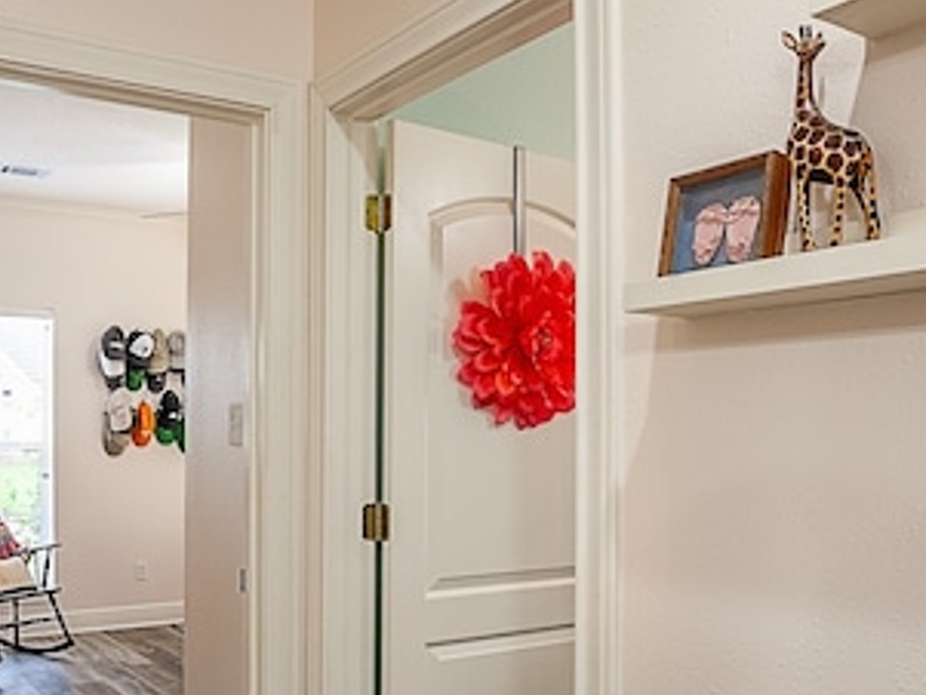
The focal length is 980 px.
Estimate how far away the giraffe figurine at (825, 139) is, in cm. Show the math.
Endpoints: (814, 27), (836, 246)
Actual span ≈ 24.5 cm
Span in the image = √((836 - 814)² + (246 - 27)²) = 220 px
Distance = focal length · actual span / span in the image = 980 · 24.5 / 220 = 109.1 cm
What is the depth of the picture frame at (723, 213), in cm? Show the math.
Endpoints: (664, 211), (789, 211)
Actual span ≈ 15.5 cm
Span in the image = 789 - 664 = 125 px
Distance = focal length · actual span / span in the image = 980 · 15.5 / 125 = 121.5 cm
